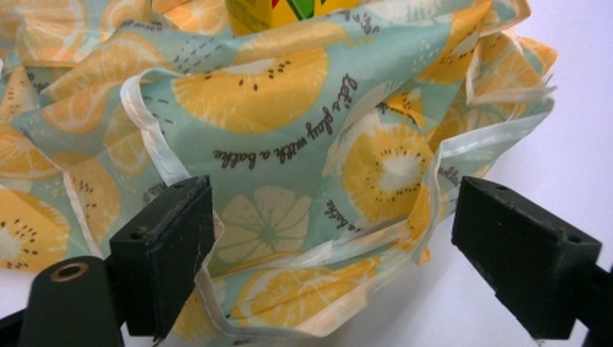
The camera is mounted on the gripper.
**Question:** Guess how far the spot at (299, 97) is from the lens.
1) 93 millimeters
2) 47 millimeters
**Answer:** 1

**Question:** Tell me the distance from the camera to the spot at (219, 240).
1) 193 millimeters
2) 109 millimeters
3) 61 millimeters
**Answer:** 2

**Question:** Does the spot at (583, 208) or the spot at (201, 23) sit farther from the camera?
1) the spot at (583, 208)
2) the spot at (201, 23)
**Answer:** 2

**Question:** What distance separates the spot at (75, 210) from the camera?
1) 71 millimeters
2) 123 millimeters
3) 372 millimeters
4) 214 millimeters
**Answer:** 2

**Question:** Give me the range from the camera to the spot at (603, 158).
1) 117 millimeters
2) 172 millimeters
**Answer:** 2

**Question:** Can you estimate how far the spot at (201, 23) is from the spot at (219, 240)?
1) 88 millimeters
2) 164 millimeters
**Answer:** 2

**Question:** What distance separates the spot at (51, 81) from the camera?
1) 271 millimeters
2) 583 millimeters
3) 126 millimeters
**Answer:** 3

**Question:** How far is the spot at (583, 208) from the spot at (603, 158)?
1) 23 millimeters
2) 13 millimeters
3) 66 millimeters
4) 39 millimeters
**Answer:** 4

